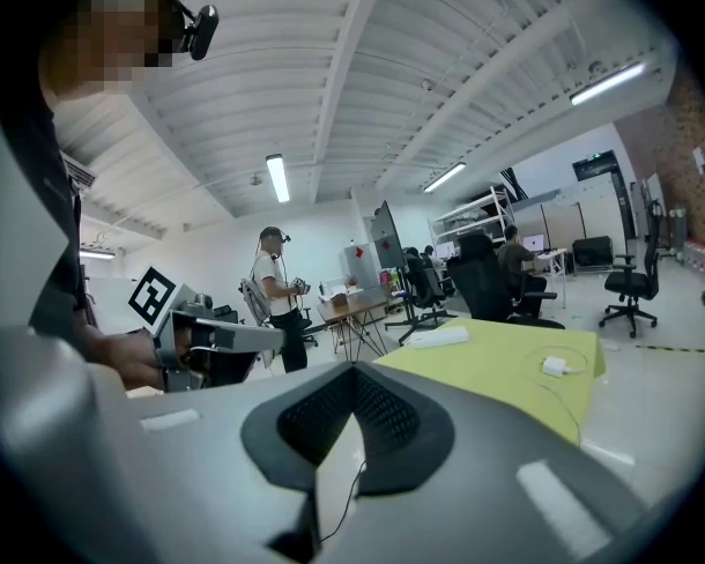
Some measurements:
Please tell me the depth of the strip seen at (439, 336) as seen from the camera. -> 23.8 in
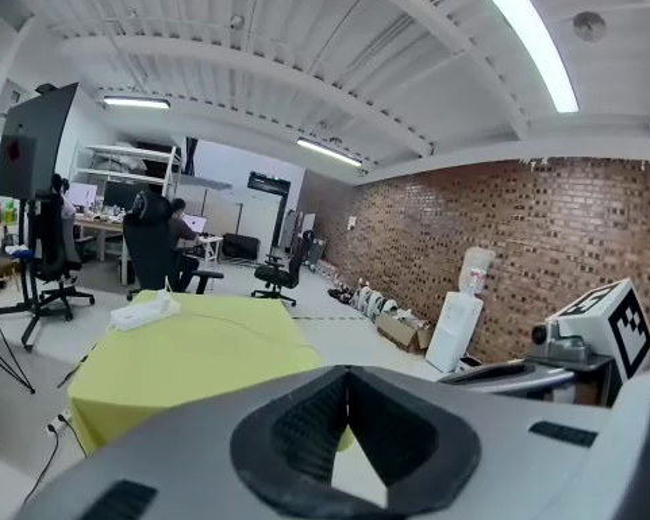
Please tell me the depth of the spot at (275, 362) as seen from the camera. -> 20.1 in
